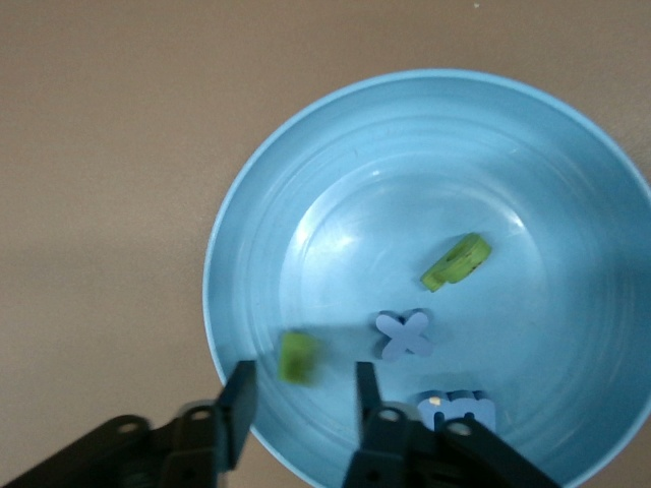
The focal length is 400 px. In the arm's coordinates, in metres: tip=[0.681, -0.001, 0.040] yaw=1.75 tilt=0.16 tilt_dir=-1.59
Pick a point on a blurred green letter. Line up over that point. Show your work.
Blurred green letter: pixel (297, 358)
Spot straight below the gripper: (319, 366)
Gap right in the image ≈ -0.010 m
Gap up in the image ≈ 0.007 m
Image right, in the arm's axes = (cos(yaw), sin(yaw)) = (cos(1.75), sin(1.75)) = (-0.178, 0.984)
Image up, in the arm's axes = (-sin(yaw), cos(yaw)) = (-0.984, -0.178)
Move = gap right · image right + gap up · image up = -0.010 · (-0.178, 0.984) + 0.007 · (-0.984, -0.178) = (-0.005, -0.011) m
Goal = tip + move = (0.681, -0.001) + (-0.005, -0.011) = (0.676, -0.012) m
Length of the move = √((-0.005)² + (-0.011)²) = 0.012 m
Already lined up (within 0.02 m)? 0.012 < 0.02, so yes
